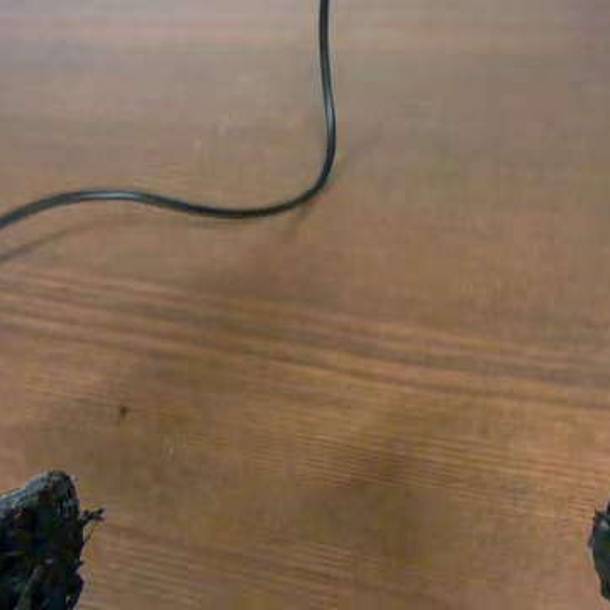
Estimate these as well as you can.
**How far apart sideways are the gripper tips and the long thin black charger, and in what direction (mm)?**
Left: 153 mm

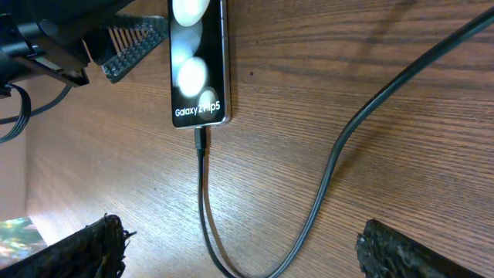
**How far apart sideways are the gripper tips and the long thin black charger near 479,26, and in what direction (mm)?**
Right: 97 mm

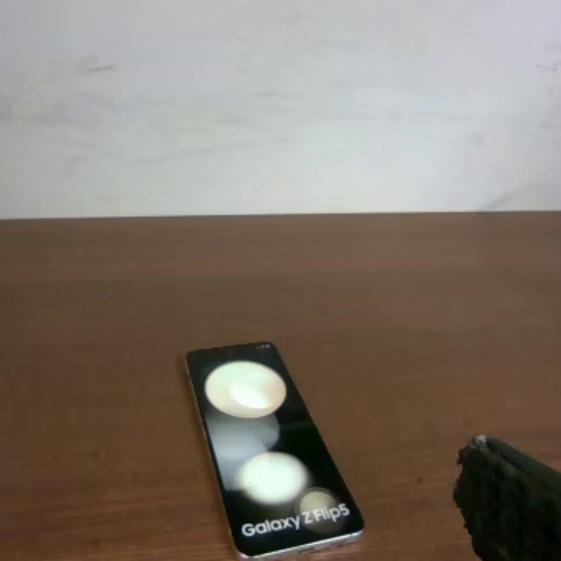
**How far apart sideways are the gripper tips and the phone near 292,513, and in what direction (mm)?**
Right: 31 mm

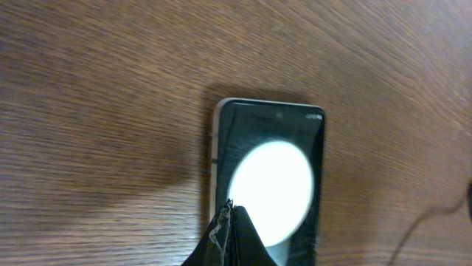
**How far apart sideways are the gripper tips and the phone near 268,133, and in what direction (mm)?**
Right: 17 mm

